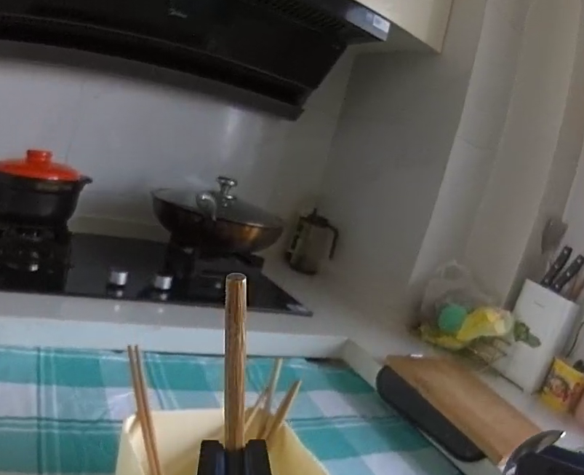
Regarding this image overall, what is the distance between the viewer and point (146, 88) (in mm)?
1129

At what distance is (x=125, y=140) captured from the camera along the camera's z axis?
1.139m

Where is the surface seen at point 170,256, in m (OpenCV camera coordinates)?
(-0.292, 0.041, 1.060)

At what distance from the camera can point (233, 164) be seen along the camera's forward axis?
1318 mm

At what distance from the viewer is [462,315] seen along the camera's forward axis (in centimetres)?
99.5

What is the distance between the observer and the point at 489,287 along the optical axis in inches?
43.07

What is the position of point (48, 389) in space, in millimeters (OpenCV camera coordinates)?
(-328, 194, 515)

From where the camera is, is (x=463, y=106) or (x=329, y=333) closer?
(x=329, y=333)

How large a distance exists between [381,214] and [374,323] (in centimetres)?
31.5

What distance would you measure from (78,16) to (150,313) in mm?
705

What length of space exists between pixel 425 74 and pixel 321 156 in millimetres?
454

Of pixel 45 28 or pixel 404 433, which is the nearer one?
pixel 404 433

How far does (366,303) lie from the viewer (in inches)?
47.46

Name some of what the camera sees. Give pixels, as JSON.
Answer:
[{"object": "wooden chopstick", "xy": [235, 360]}]

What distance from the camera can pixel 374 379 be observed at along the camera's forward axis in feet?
2.716

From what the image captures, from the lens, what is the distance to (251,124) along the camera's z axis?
131.0cm

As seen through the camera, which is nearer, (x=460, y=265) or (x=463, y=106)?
(x=463, y=106)

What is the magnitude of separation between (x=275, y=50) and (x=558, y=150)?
75.7 centimetres
